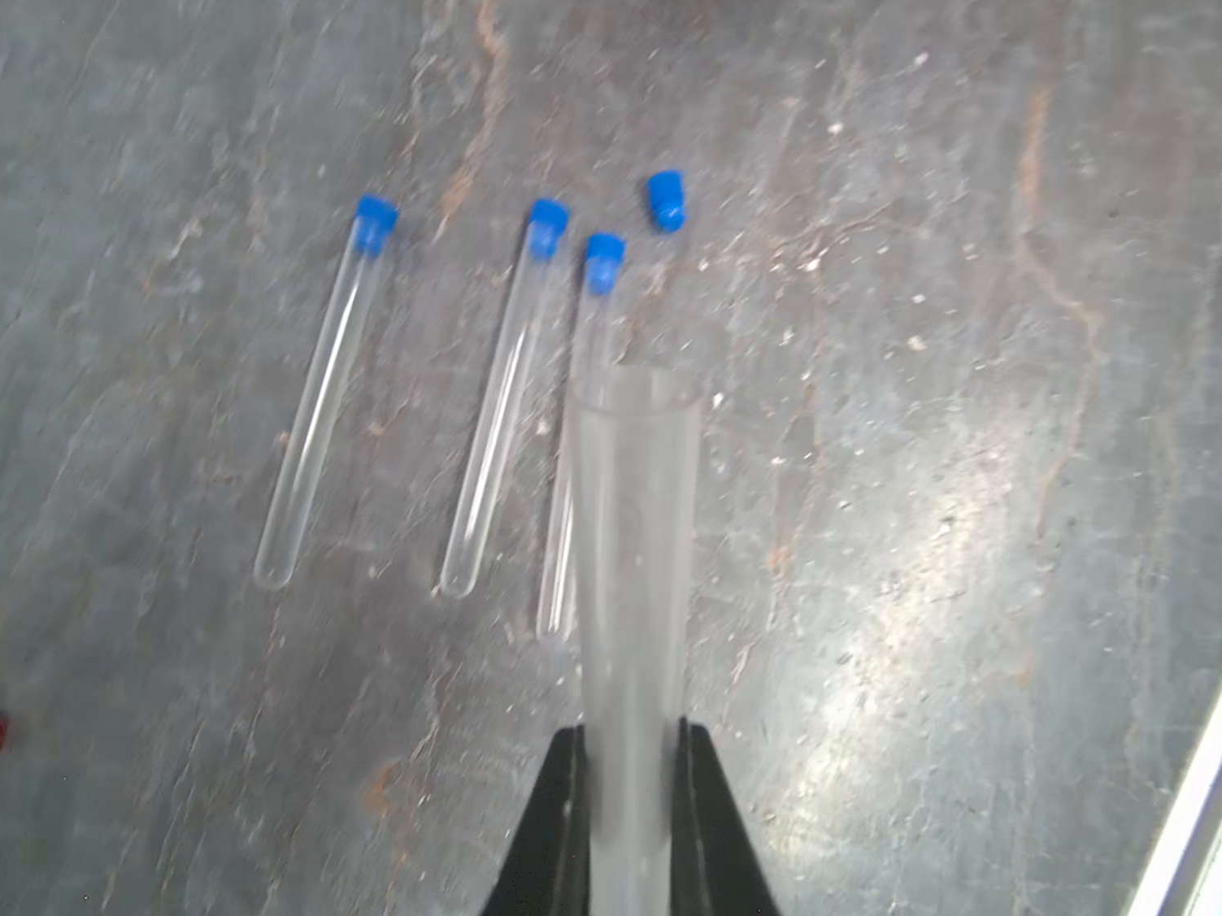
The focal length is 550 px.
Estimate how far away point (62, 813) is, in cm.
21.7
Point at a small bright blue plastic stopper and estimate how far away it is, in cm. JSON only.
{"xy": [606, 246], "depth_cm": 23.3}
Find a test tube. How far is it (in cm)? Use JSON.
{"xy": [362, 270], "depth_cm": 24.7}
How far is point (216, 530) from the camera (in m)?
0.23
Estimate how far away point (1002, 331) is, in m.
0.23
